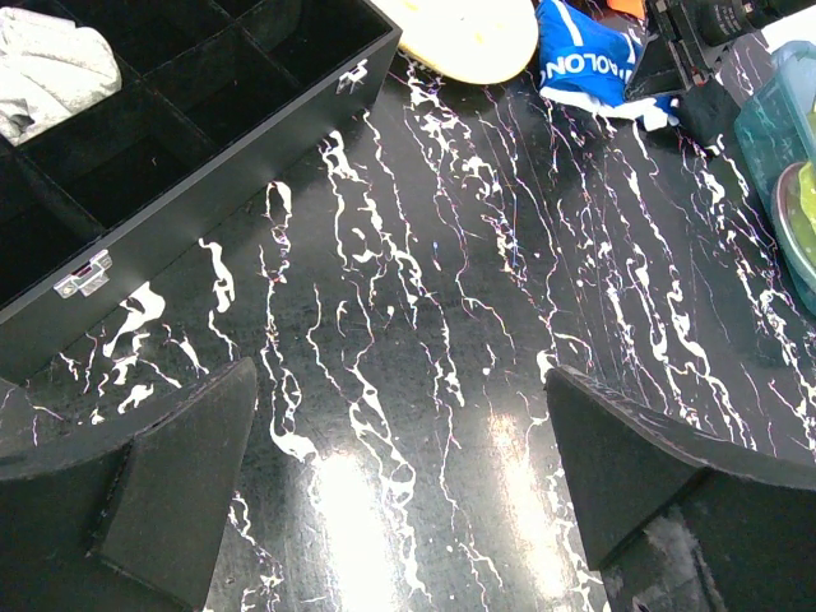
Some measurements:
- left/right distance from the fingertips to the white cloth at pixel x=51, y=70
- 21.3 centimeters left
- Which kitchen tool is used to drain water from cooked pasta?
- A colander
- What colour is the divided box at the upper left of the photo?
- The divided box is black.
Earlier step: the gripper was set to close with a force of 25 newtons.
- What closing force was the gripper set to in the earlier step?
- The gripper was set to close with a force of 25 newtons.
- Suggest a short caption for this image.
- Gripper above a marble-patterned tabletop
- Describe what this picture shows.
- A gripper's dark fingers reach over a black, white-veined surface holding a divided box with a pale cloth in it, a blue packet, a round yellowish item and a teal container.
